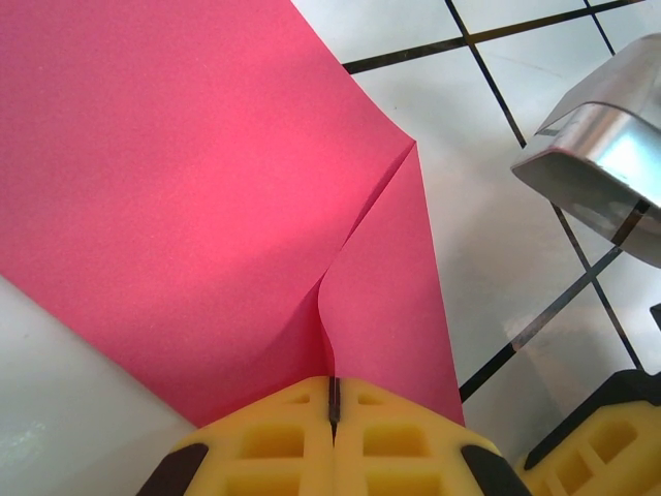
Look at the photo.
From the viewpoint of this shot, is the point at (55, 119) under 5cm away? no
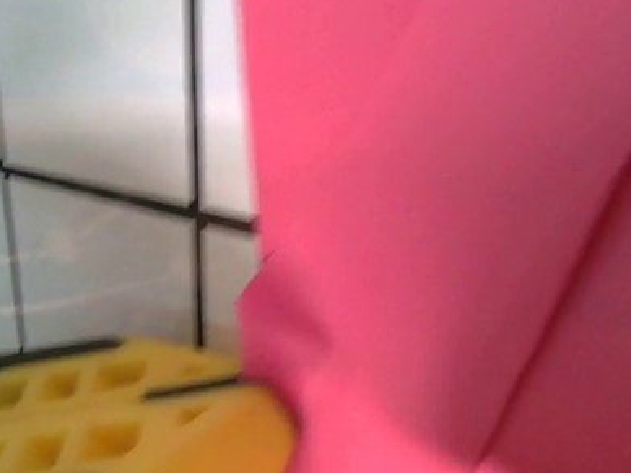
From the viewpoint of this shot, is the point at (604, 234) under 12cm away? yes
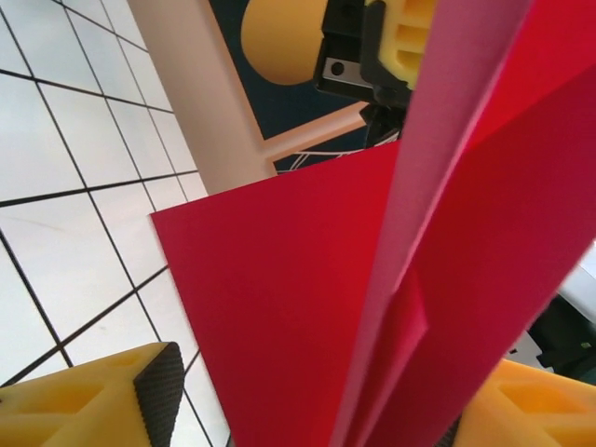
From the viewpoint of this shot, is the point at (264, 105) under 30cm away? no
